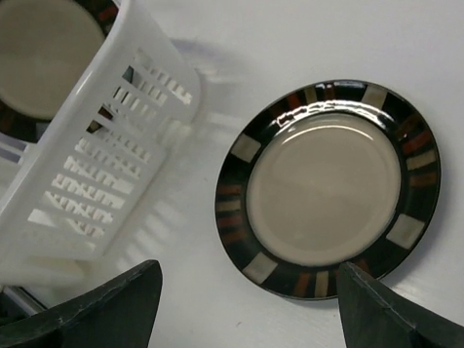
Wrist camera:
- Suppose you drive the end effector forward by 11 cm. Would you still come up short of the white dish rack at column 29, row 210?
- yes
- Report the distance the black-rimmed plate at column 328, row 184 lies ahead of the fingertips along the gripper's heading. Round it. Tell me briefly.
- About 19 cm along the axis.
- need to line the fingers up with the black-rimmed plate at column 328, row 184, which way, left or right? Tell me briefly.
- Confirmed: right.
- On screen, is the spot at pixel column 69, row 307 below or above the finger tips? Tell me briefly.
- The spot at pixel column 69, row 307 appears below the finger tips in the photo.
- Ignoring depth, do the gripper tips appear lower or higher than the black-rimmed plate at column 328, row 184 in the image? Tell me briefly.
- The gripper tips are lower in the image.
